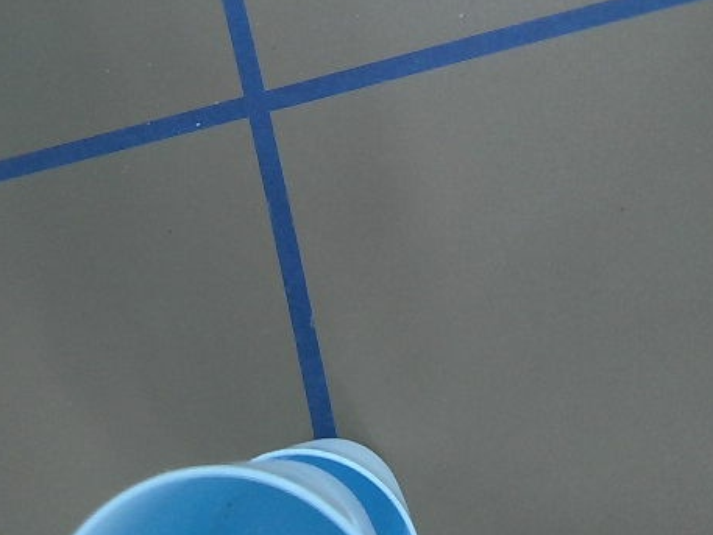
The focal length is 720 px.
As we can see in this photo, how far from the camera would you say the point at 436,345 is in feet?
1.025

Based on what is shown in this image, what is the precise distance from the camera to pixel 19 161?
335mm

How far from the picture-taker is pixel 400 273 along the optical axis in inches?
12.42

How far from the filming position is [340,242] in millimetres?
319

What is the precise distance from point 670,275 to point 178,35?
0.243 metres

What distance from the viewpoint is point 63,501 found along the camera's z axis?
0.324 meters

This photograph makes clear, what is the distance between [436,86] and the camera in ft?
1.044

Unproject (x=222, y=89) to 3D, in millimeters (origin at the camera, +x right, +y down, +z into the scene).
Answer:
(-62, -82, 328)

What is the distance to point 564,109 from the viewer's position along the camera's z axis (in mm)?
312

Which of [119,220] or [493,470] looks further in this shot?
[119,220]

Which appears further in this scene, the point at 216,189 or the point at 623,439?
the point at 216,189

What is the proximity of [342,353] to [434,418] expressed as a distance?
0.158 feet

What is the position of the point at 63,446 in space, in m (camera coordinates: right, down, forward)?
(-0.133, 0.082, 0.326)

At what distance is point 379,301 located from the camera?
31.6 cm

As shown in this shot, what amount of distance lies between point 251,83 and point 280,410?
0.487ft

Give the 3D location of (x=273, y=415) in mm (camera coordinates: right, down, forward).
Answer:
(-36, 65, 317)

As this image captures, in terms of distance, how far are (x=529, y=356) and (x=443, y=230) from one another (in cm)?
6.5

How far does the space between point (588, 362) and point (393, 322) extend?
3.27 inches

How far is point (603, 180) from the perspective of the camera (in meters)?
0.309

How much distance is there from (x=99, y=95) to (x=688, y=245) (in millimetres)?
271

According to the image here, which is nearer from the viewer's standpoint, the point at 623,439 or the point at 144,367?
the point at 623,439
